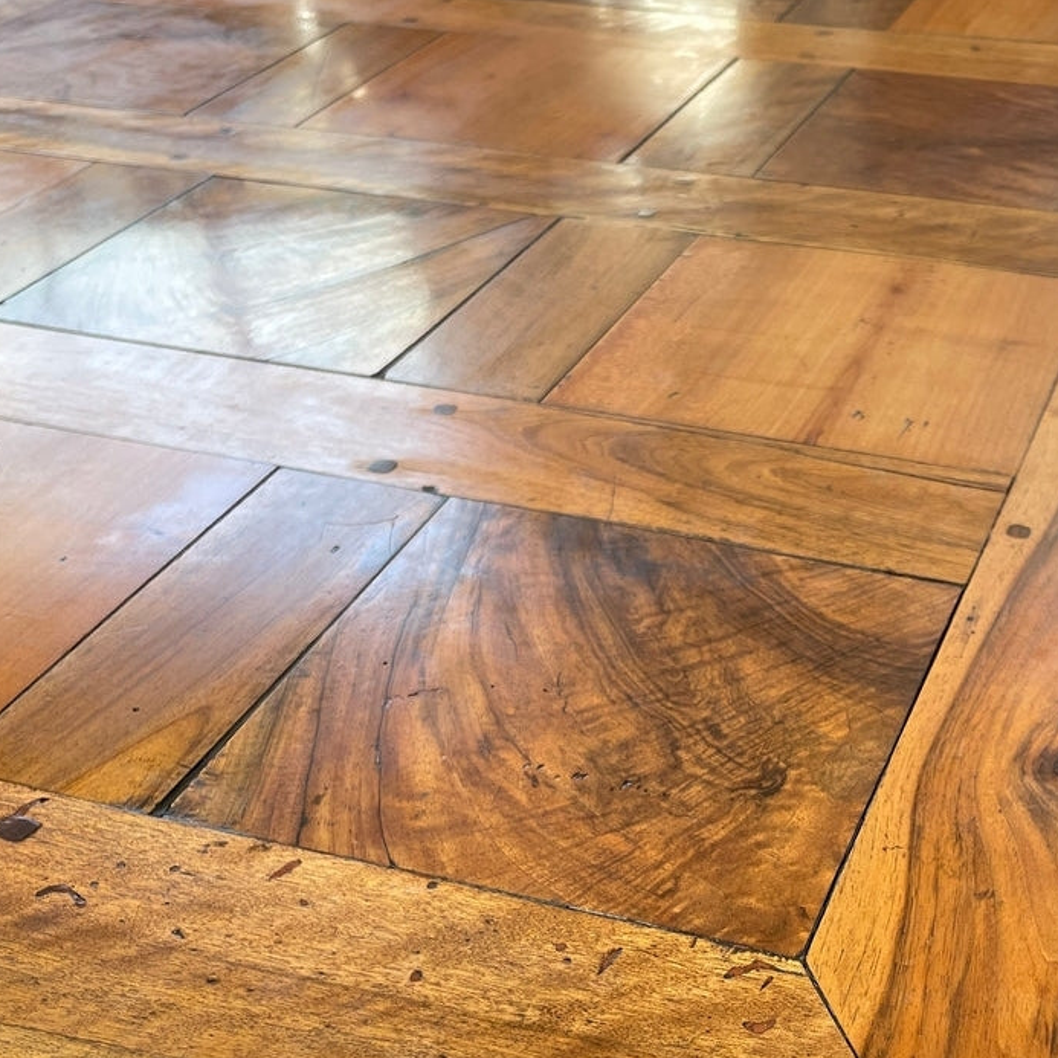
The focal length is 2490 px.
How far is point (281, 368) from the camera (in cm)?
86.1
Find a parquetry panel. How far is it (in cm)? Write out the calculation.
Location: (593, 719)
Edges: (179, 797), (903, 712)
Apparent size = √((903 − 179)² + (797 − 712)²) = 729 px
Real size ≈ 20.3 cm
Distance from the camera = focal length × real size ÷ apparent size = 2490 × 20.3 ÷ 729 = 69.3 cm
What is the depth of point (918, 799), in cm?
66.6
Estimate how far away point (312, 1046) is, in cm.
59.7
